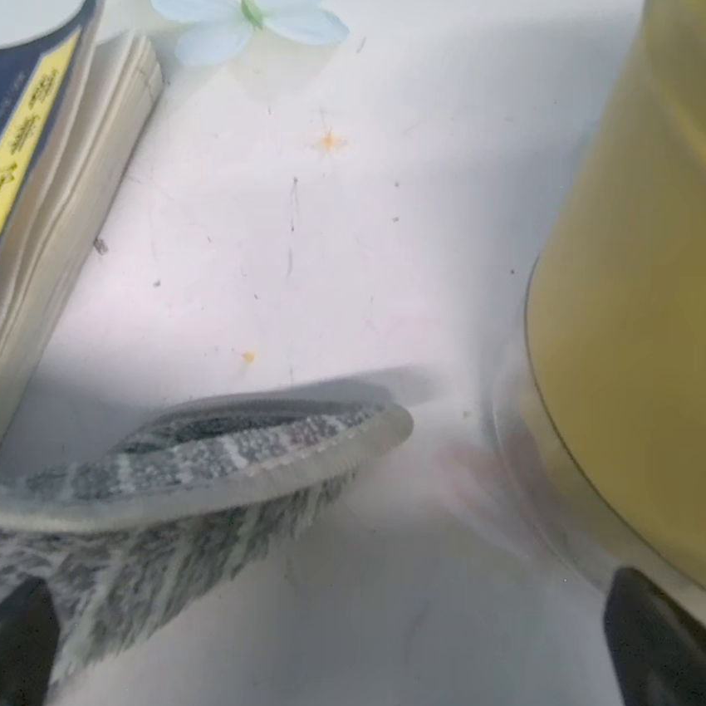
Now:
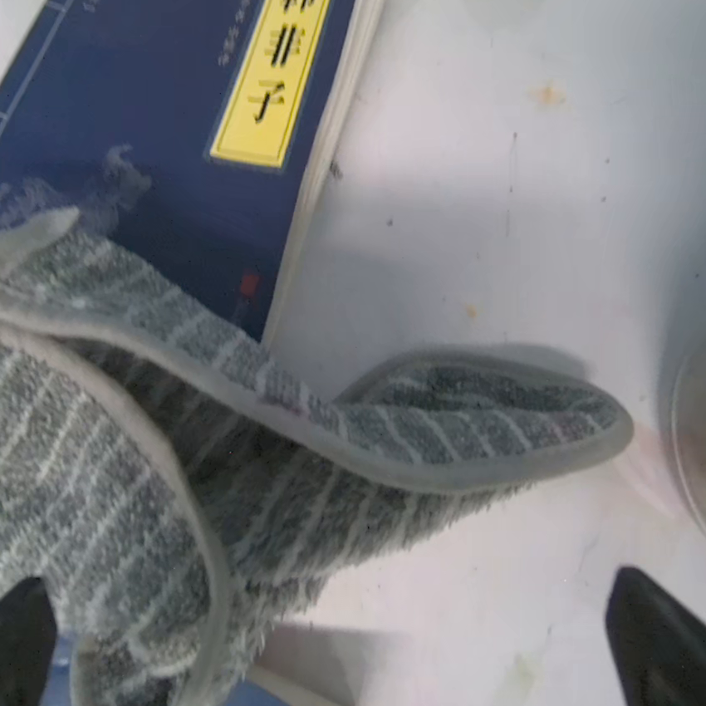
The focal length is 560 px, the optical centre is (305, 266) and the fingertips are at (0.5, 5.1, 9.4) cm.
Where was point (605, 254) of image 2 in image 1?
[403, 270]
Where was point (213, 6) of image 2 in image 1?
out of view
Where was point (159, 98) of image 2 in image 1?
out of view
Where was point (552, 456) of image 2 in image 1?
[273, 470]
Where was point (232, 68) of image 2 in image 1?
out of view
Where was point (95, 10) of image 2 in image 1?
out of view
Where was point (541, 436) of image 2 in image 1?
[261, 449]
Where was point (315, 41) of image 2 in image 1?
[44, 121]
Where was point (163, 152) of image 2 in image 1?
out of view
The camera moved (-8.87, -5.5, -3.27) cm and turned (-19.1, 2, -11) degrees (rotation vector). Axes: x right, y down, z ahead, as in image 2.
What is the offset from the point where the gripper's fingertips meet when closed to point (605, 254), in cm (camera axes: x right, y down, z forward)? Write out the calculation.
In image 1: (403, 270)
Lens distortion: small
With the camera's turn undone = (403, 270) rotated by (19.1, -2, 11) degrees = (403, 97)
Parallax in x = 403 - 605 = -202 px
Pixels from centre = 403 - 305 = 98 px
Depth = (focal length · move right - pixels from centre · move ahead) / parallax = (560 · (-8.87) - 98 · (-3.27)) / (-202) = (-4967.2 - (-320.46)) / (-202) = -4646.74 / (-202) = 23.0 cm
Right of the camera = (x - centre x) · depth / focal length = (605 - 305) · 23.0 / 560 = 12.3 cm
Down from the camera = (y - centre y) · depth / focal length = (254 - 266) · 23.0 / 560 = -0.5 cm
From the fingertips = (right, down, depth) - fingertips = (12.3, -0.5, 23.0) - (0.5, 5.1, 9.4) = (11.8, -5.6, 13.6) cm
Between the fingers? no
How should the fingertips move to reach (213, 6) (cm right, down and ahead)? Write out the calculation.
In image 1: out of view, so can't triangulate
Depth ≈ 22.9 cm
Right of the camera ≈ -3.8 cm
Down from the camera ≈ -9.9 cm
From the fingertips = (right, down, depth) - fingertips = (-3.8, -9.9, 22.9) - (0.5, 5.1, 9.4) = (-4.3, -15.0, 13.5) cm
Between the fingers? no
